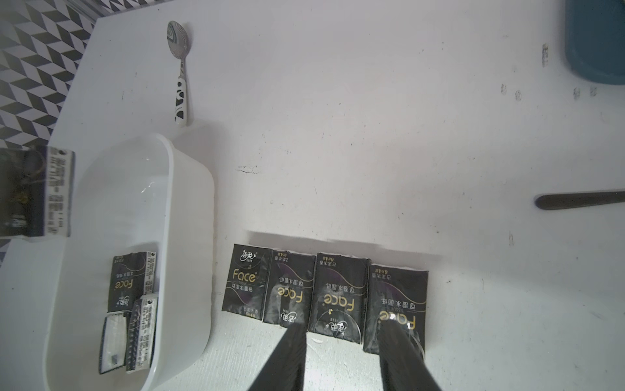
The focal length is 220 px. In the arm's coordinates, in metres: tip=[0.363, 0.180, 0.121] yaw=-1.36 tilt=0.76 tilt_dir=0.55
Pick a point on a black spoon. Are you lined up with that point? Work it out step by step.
Black spoon: at (578, 200)
Where the gripper would land if lowered straight down: (361, 298)
Offset right in the image ≈ 0.158 m
Offset up in the image ≈ 0.069 m
Image right, in the arm's axes = (cos(yaw), sin(yaw)) = (cos(-1.36), sin(-1.36)) = (0.209, -0.978)
Image up, in the arm's axes = (-sin(yaw), cos(yaw)) = (0.978, 0.209)
Move = offset right × image right + offset up × image up = 0.158 × (0.209, -0.978) + 0.069 × (0.978, 0.209) = (0.101, -0.140) m
Goal = tip + move = (0.363, 0.180) + (0.101, -0.140) = (0.464, 0.040) m
Length of the move = √(0.101² + (-0.140)²) = 0.173 m
Lined up (within 0.02 m)? 0.173 ≥ 0.02, so no
